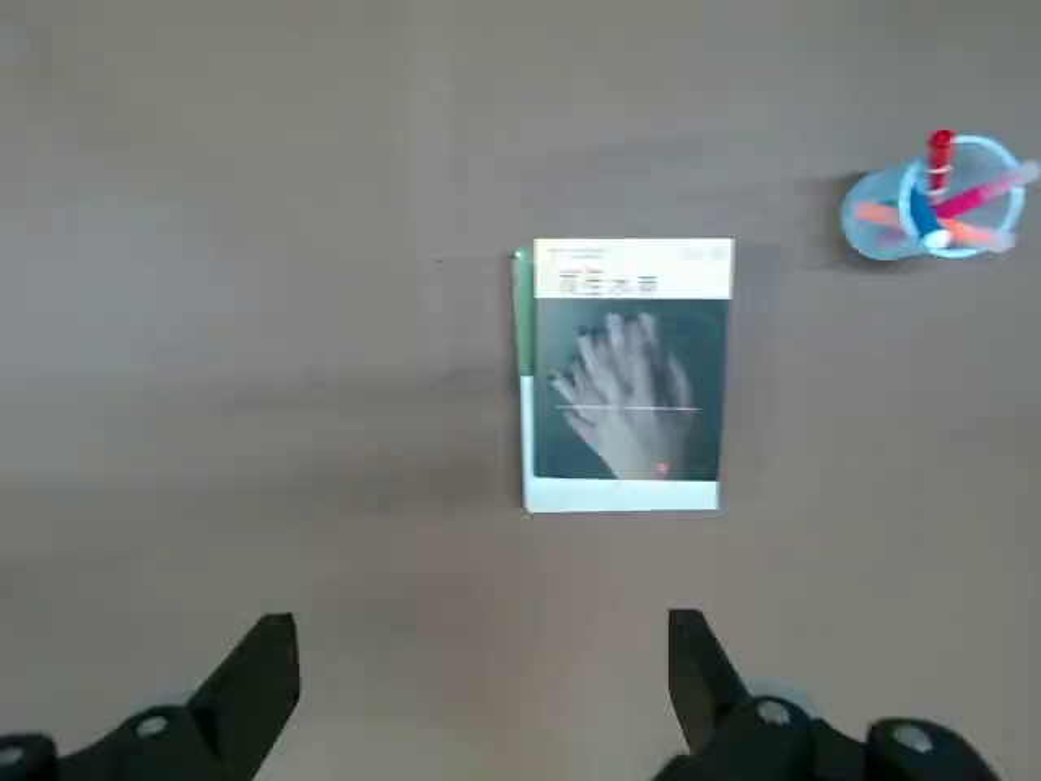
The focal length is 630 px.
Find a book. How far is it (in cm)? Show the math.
Location: (620, 318)
Edges: (622, 239), (622, 510)
Span in the image = 510 - 239 = 271 px
True span ~ 24.2 cm
Distance = focal length * true span / span in the image = 630 * 24.2 / 271 = 56.3 cm
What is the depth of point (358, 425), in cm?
62.0
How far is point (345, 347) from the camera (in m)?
0.609
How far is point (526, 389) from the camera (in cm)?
57.0
